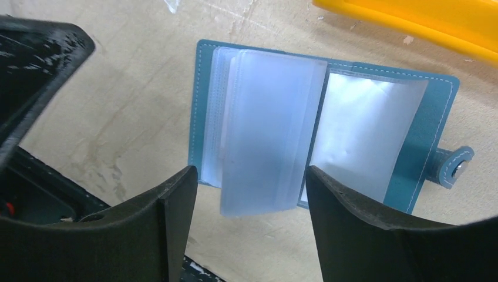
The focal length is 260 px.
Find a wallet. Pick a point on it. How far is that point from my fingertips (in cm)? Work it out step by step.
Where the fingertips would meet: pixel (251, 171), depth ~ 15.0 cm
Wallet: pixel (295, 111), depth ~ 14.2 cm
Ahead = object depth - fingertip depth = 14.2 - 15.0 = -0.8 cm
Right of the fingertips ~ 2.5 cm
Down from the fingertips ~ -3.4 cm
Distance = sqrt(ahead**2 + right**2 + down**2) = sqrt((-0.8)**2 + 2.5**2 + (-3.4)**2) = 4.3 cm
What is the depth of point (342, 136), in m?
0.15
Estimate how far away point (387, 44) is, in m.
0.15
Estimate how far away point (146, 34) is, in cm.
17.7
